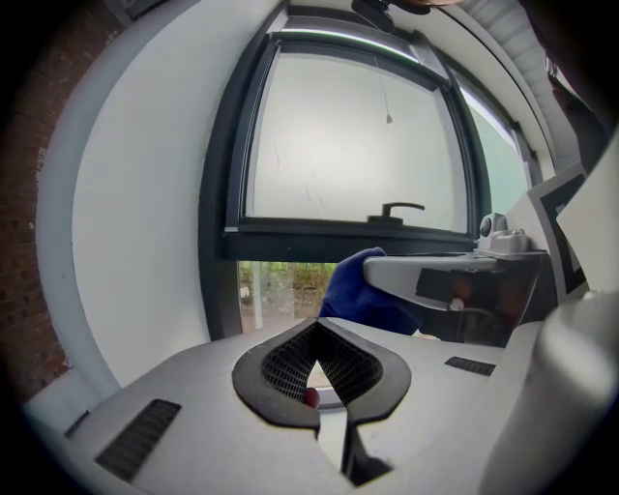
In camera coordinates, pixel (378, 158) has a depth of 405 millimetres.
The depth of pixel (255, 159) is 366 millimetres.
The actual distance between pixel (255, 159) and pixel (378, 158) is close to 376 millimetres.
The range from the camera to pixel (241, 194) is 314 millimetres.
